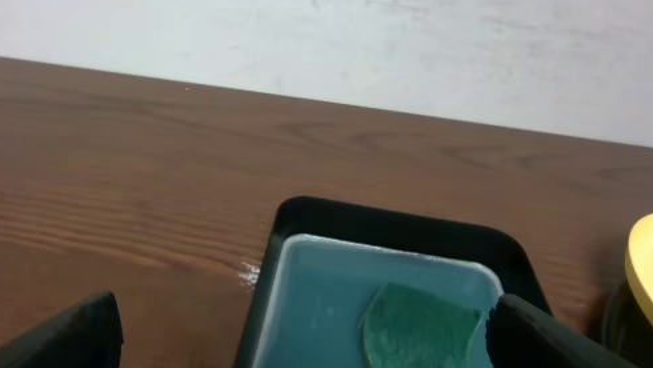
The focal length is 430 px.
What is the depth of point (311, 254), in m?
0.34
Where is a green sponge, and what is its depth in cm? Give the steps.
Position in the image: (419, 328)
Opposite edges: (364, 343), (469, 343)
Apparent size = 469 − 364 = 105 px
Real size ≈ 6.4 cm
Distance from the camera = focal length × real size ÷ apparent size = 430 × 6.4 ÷ 105 = 26.2 cm
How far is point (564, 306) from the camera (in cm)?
33.5
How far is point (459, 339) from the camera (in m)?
0.26
